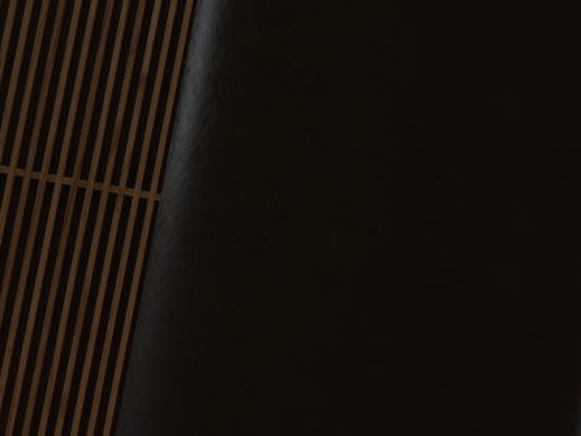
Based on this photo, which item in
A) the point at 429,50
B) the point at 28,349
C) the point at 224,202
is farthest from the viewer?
the point at 28,349

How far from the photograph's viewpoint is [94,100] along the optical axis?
241 inches

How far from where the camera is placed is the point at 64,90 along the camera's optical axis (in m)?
6.13

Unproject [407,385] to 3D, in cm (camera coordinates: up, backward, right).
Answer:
(-9, -61, 6)

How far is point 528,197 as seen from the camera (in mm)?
623

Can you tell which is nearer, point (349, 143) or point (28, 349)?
point (349, 143)

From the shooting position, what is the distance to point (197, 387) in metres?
0.65

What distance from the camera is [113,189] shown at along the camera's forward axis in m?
6.12

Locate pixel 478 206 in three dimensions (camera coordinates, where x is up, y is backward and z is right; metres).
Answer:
(0.01, -0.61, 0.10)

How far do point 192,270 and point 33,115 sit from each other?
5.66m

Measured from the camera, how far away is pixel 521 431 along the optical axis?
0.64 metres

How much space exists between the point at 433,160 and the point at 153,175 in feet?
18.4

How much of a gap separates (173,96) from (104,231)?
30.8 inches

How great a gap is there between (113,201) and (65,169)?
0.29m

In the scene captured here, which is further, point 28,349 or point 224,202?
point 28,349

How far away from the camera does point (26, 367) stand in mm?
6151

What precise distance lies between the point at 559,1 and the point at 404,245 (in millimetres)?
160

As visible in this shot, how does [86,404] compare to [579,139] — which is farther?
[86,404]

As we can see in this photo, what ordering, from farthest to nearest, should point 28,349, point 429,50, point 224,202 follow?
point 28,349 → point 224,202 → point 429,50

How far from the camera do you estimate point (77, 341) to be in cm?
610

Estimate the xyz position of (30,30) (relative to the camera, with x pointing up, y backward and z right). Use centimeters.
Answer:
(97, -615, -133)

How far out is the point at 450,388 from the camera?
61cm

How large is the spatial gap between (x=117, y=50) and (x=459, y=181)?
565 cm
